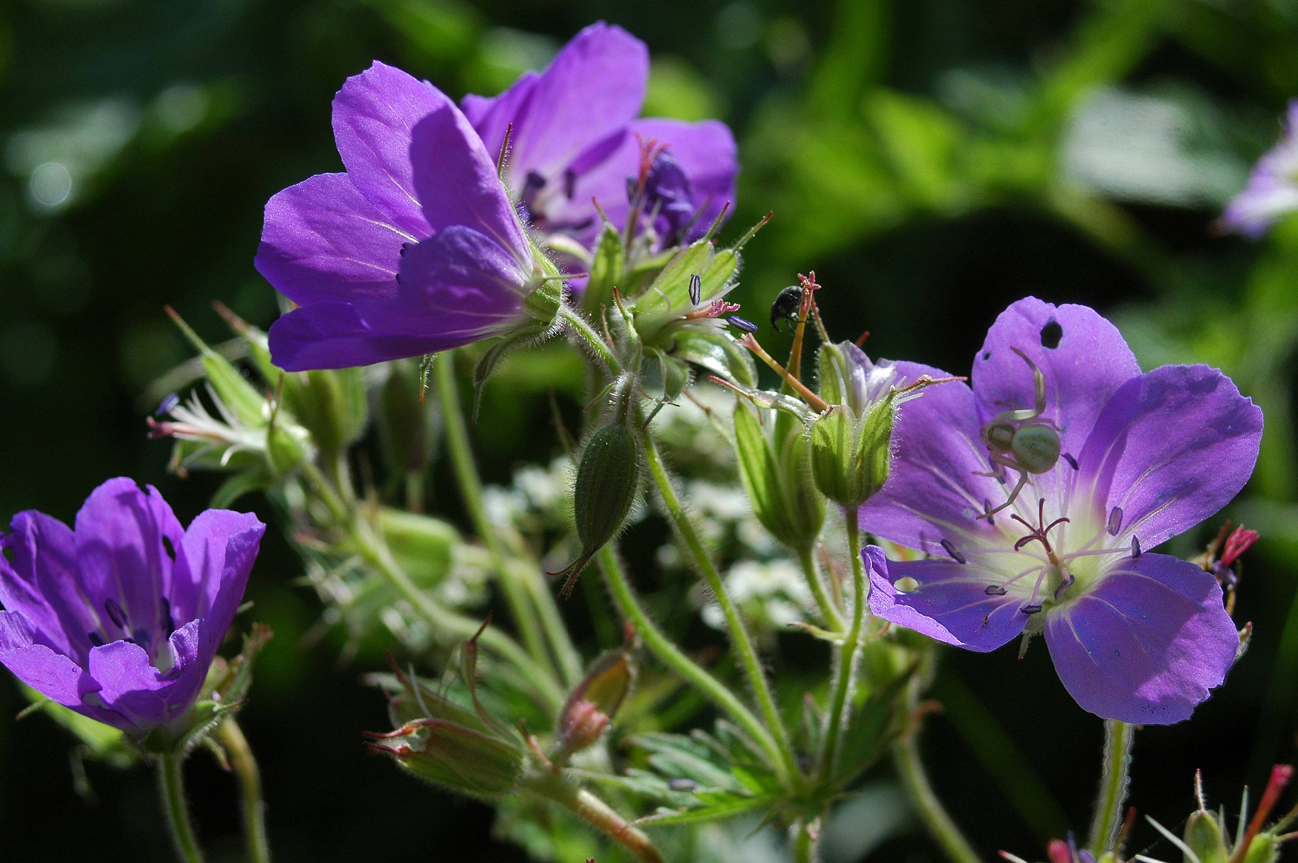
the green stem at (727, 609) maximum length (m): 0.029
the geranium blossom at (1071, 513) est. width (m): 0.030
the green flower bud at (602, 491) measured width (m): 0.004
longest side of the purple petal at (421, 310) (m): 0.018
